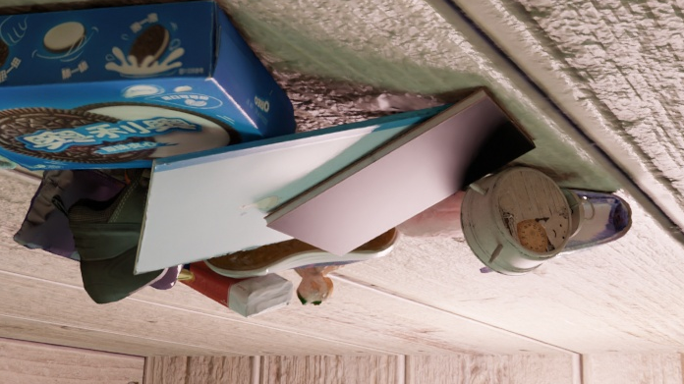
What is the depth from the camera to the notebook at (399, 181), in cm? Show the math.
Edge pixels: (294, 238), (509, 114)
True size parallel to the image plane ≈ 21.2 cm
Size in the image = sqrt((509 - 294)^2 + (238 - 114)^2) = 248 px
Focal length ≈ 900 px
Depth = focal length * true size / size in the image = 900 * 21.2 / 248 = 76.9 cm
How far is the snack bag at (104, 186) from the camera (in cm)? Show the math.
Edge pixels: (20, 224), (178, 275)
True size parallel to the image plane ≈ 16.6 cm
Size in the image = sqrt((178 - 20)^2 + (275 - 224)^2) = 166 px
Depth = focal length * true size / size in the image = 900 * 16.6 / 166 = 90.0 cm
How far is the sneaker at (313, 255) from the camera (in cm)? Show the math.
Edge pixels: (206, 265), (397, 240)
True size parallel to the image plane ≈ 22.5 cm
Size in the image = sqrt((397 - 206)^2 + (265 - 240)^2) = 193 px
Depth = focal length * true size / size in the image = 900 * 22.5 / 193 = 104.9 cm
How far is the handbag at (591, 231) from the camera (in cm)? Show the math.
Edge pixels: (480, 268), (631, 225)
True size parallel to the image plane ≈ 17.6 cm
Size in the image = sqrt((631 - 480)^2 + (268 - 225)^2) = 157 px
Depth = focal length * true size / size in the image = 900 * 17.6 / 157 = 100.9 cm
